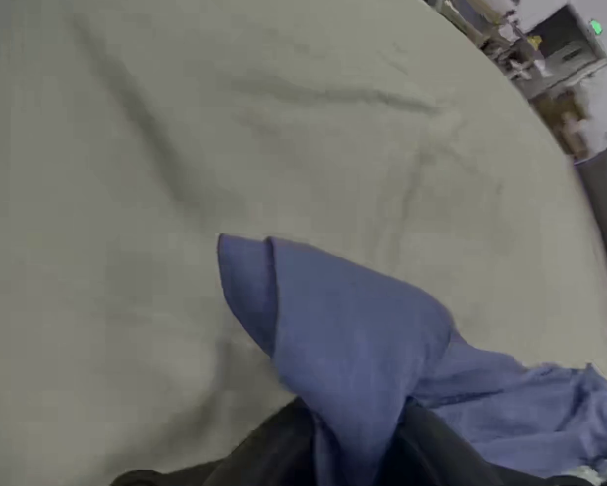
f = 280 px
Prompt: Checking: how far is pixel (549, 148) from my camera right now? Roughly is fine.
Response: Approximately 67 cm.

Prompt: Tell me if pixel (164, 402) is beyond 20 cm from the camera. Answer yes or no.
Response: no

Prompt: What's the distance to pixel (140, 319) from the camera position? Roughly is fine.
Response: About 14 cm.

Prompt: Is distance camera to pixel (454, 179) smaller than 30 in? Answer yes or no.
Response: yes

